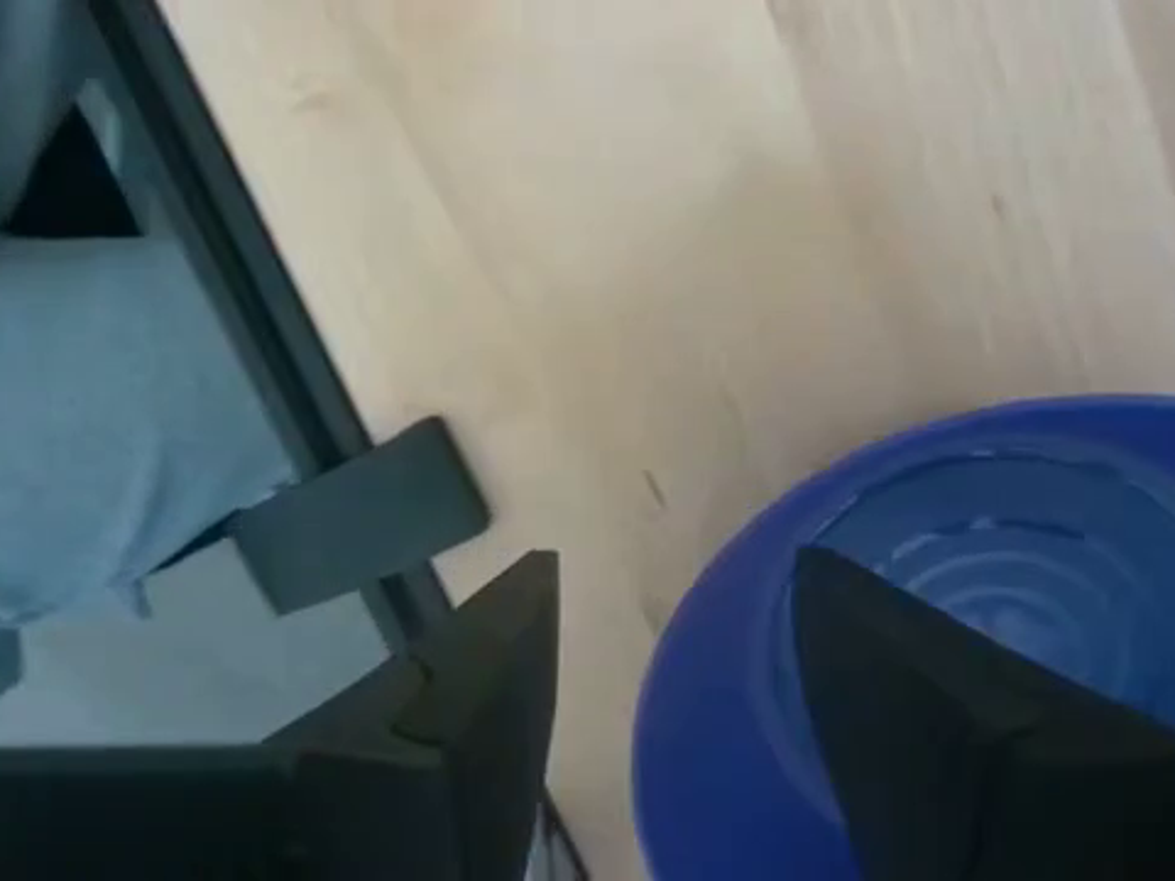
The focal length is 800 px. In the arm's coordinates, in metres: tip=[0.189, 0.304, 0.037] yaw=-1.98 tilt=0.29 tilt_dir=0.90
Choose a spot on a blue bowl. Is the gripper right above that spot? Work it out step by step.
Blue bowl: at (1139, 529)
Where the gripper would land: (733, 475)
Error right in the picture ≈ 0.068 m
Error up in the picture ≈ -0.002 m
Picture right, in the arm's axes = (cos(yaw), sin(yaw)) = (cos(-1.98), sin(-1.98)) = (-0.398, -0.917)
Picture up, in the arm's axes = (-sin(yaw), cos(yaw)) = (0.917, -0.398)
Move = error right × picture right + error up × picture up = 0.068 × (-0.398, -0.917) + (-0.002) × (0.917, -0.398) = (-0.029, -0.062) m
Goal = tip + move = (0.189, 0.304) + (-0.029, -0.062) = (0.160, 0.242) m
Length of the move = √((-0.029)² + (-0.062)²) = 0.068 m
Lined up (within 0.02 m)? 0.068 ≥ 0.02, so no
